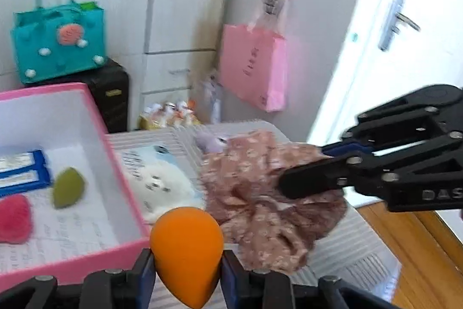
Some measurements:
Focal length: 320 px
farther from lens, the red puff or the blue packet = the blue packet
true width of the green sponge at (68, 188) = 49 millimeters
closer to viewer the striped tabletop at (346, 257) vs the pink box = the pink box
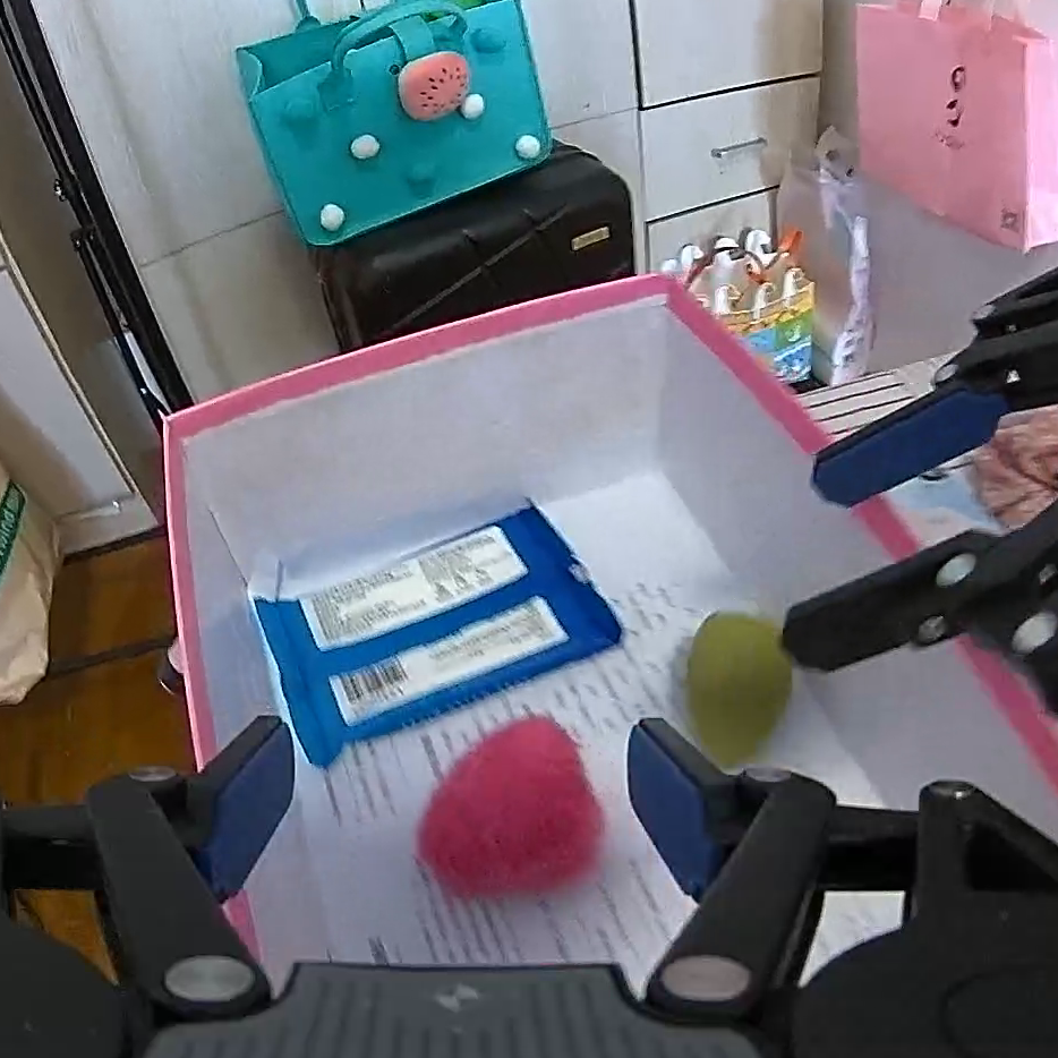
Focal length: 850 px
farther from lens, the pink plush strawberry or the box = the box
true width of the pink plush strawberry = 62 millimeters
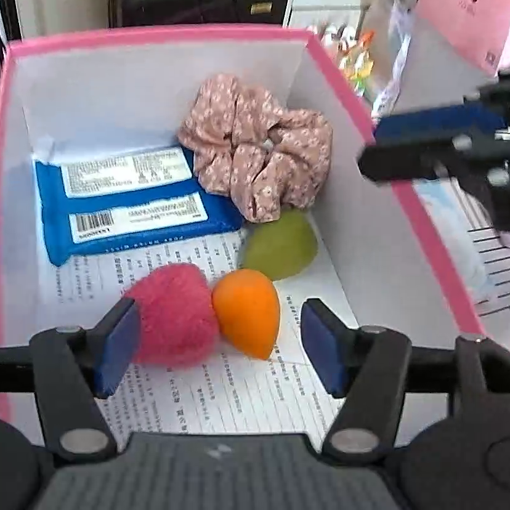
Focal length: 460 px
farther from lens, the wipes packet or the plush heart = the wipes packet
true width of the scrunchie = 73 millimeters
